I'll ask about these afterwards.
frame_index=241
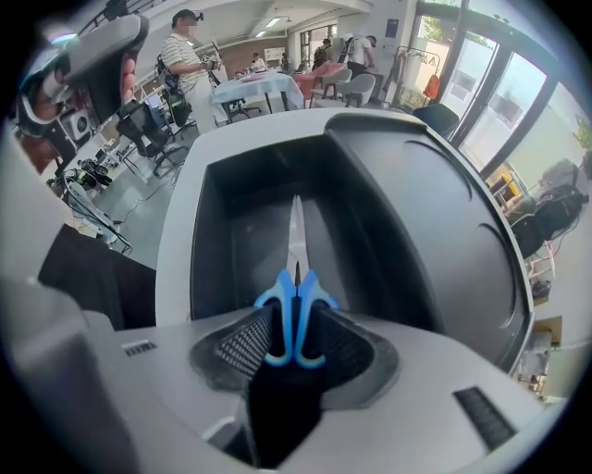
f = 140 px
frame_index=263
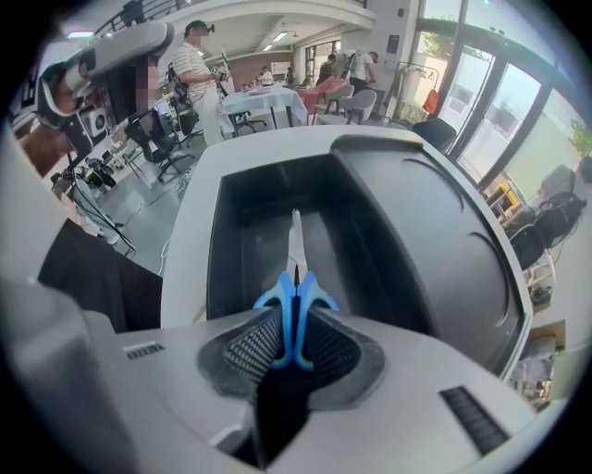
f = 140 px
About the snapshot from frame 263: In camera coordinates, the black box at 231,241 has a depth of 141 mm.
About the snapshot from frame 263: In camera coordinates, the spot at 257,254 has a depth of 159 mm.
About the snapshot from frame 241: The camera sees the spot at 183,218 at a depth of 171 mm.
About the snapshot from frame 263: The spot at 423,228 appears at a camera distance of 86 mm.
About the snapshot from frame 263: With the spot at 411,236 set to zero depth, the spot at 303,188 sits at 94 mm.
